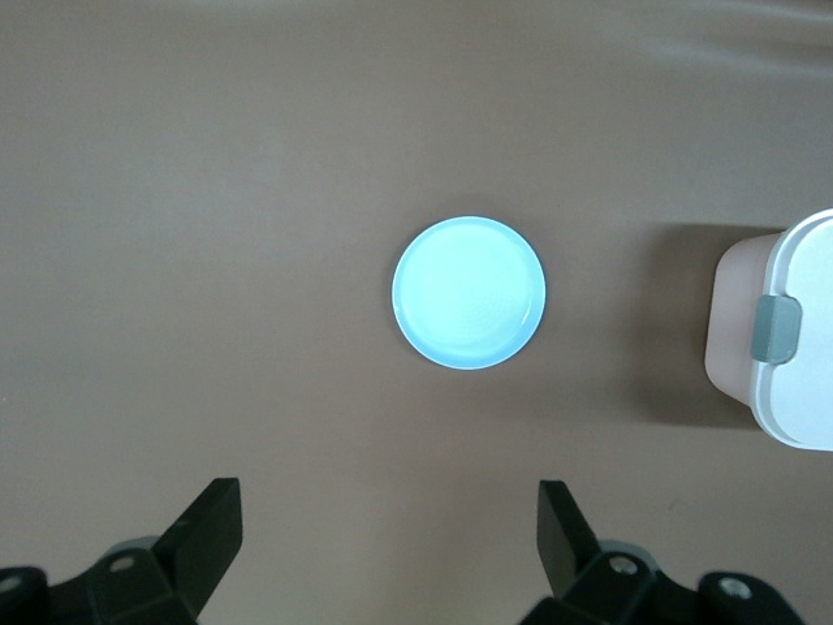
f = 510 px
**Width of the light blue plate @ (470, 287) please. No need to be exact.**
about 7 inches

